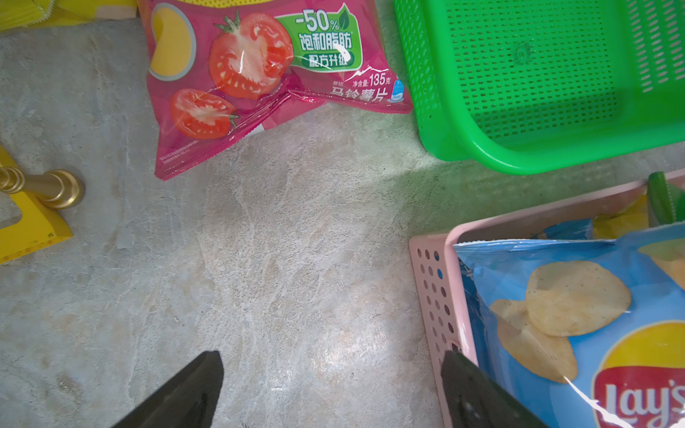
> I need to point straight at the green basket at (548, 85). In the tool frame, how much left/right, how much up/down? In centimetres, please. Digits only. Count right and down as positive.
(26.9, -9.7)
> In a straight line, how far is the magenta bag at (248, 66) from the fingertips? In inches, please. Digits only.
6.4
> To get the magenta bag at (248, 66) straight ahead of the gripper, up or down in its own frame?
up
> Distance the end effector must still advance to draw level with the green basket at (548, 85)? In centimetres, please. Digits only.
27.8
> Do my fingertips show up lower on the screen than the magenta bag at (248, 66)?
yes
